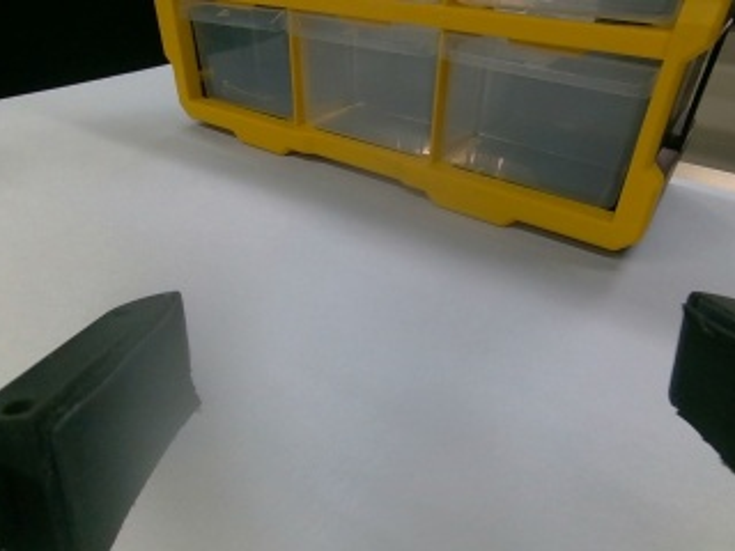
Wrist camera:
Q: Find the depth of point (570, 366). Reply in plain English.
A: The camera depth at point (570, 366) is 21.2 cm.
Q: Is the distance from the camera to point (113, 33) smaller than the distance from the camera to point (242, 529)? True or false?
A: False.
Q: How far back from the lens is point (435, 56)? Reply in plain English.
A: The z-distance from the camera to point (435, 56) is 28.8 cm.
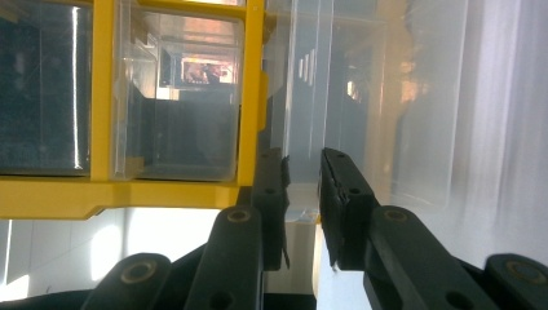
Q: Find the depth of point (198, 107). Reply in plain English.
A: The camera depth at point (198, 107) is 19.4 cm.
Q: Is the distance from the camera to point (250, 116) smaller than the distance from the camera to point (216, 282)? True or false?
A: False.
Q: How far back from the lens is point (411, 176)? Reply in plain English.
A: The z-distance from the camera to point (411, 176) is 19.3 cm.
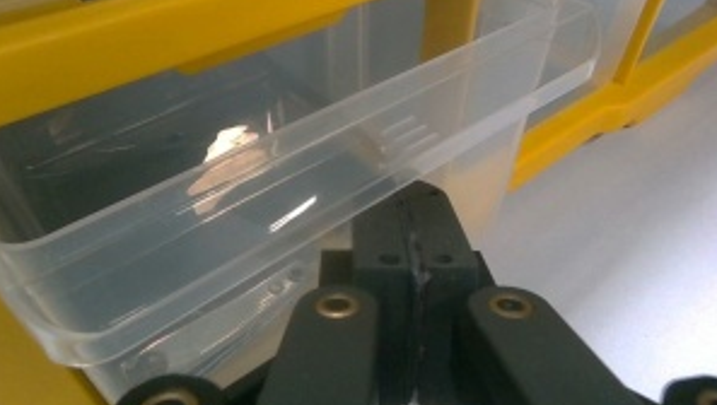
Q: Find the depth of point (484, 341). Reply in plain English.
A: The camera depth at point (484, 341) is 6.7 cm.
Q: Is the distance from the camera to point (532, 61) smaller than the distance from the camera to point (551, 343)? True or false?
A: False.
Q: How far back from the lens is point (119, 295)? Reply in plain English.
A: The z-distance from the camera to point (119, 295) is 6.3 cm.
